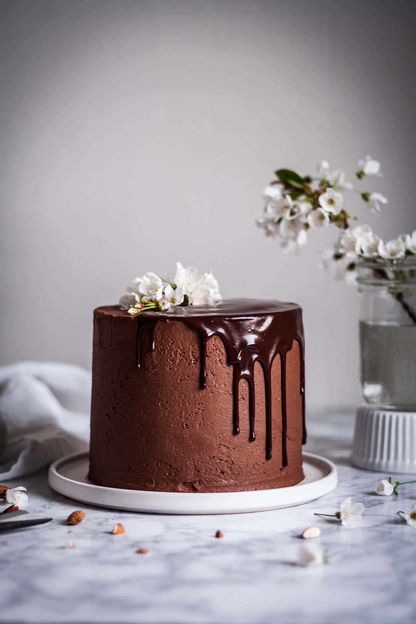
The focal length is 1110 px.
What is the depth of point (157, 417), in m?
0.835
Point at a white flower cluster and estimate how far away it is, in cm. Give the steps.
Position in the image: (311, 202)
Edge pixels: (259, 226), (379, 173)
Size in pixels = sqrt((379 - 259)^2 + (226 - 173)^2) = 131 px
True size: about 11.3 cm
Distance from the camera = focal length * true size / size in pixels = 1110 * 11.3 / 131 = 95.7 cm
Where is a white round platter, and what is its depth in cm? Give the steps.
Position in the image: (191, 502)
Edge pixels: (52, 487), (331, 489)
Size in pixels = sqrt((331 - 52)^2 + (489 - 487)^2) = 279 px
True size: about 21.0 cm
Distance from the camera = focal length * true size / size in pixels = 1110 * 21.0 / 279 = 83.5 cm
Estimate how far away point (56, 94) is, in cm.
128.3
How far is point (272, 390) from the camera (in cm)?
85.6
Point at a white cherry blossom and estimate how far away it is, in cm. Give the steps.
Position in the image: (347, 514)
Edge pixels: (314, 515), (362, 512)
Size in pixels = sqrt((362 - 314)^2 + (515 - 512)^2) = 48 px
True size: about 3.6 cm
Distance from the camera = focal length * true size / size in pixels = 1110 * 3.6 / 48 = 83.2 cm
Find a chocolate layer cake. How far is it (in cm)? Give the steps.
Position in the image: (199, 398)
Edge pixels: (92, 411), (302, 383)
Size in pixels = sqrt((302 - 92)^2 + (411 - 383)^2) = 212 px
True size: about 16.0 cm
Distance from the camera = focal length * true size / size in pixels = 1110 * 16.0 / 212 = 83.8 cm
